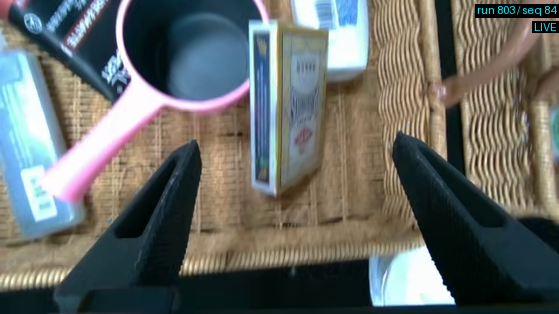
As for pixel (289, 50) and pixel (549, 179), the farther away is pixel (549, 179).
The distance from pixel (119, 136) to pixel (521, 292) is 6.8 inches.
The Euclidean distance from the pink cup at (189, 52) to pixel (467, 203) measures 7.0 inches.
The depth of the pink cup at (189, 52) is 7.4 inches.
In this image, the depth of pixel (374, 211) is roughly 9.2 inches.
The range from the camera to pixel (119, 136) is 6.1 inches.
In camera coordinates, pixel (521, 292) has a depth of 2.4 inches.
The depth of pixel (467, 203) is 3.4 inches.
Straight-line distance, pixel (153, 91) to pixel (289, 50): 3.1 inches.
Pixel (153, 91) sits 6.3 inches from the camera.
